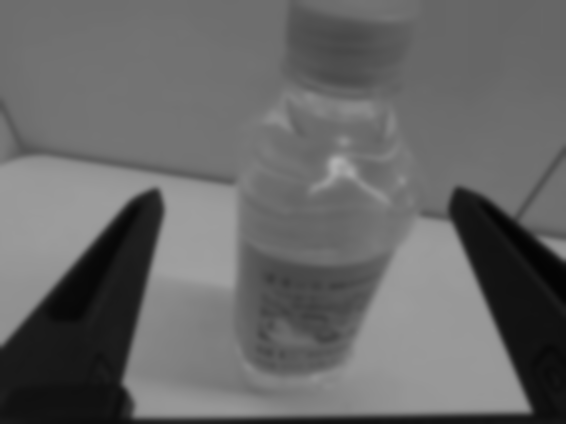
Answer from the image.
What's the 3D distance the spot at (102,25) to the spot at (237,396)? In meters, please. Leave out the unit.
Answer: 0.232
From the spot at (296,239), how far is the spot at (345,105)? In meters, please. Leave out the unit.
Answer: 0.159
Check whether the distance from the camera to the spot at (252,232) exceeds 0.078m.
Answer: Yes.
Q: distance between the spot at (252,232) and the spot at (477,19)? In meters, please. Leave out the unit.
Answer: 0.180
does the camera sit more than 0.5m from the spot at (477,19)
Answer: No.
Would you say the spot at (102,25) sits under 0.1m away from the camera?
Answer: No.
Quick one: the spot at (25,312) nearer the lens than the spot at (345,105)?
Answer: Yes.
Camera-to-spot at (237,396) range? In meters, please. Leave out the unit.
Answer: 0.188
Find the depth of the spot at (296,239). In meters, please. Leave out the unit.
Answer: 0.116
